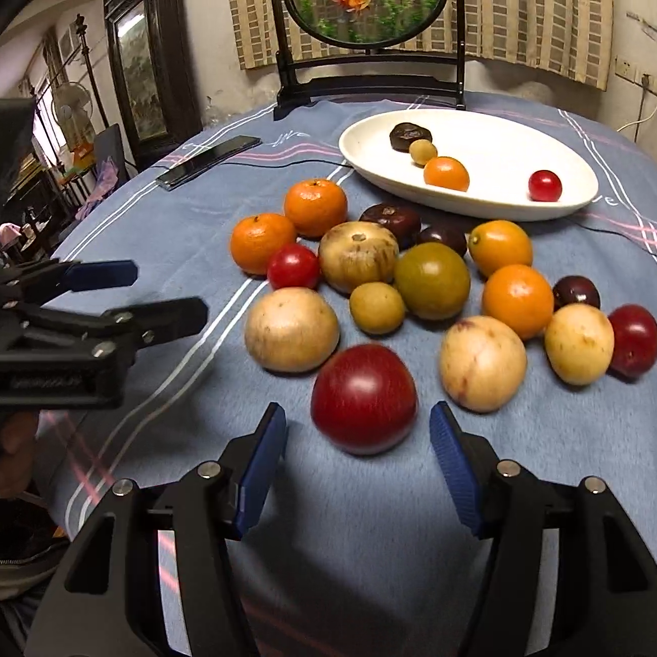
<question>To drag the orange fruit at [519, 297] across to the dark brown fruit at [404, 133], does it go up or down in the image?</question>
<answer>up</answer>
<question>Which is it for the orange fruit at [519, 297] to reach the white plate at [499, 151]: farther from the camera, or closer to it?</question>
<answer>farther</answer>
<question>The dark brown fruit at [404, 133] stays put; to reach it, must the orange fruit at [519, 297] move farther from the camera or closer to it?</question>
<answer>farther</answer>
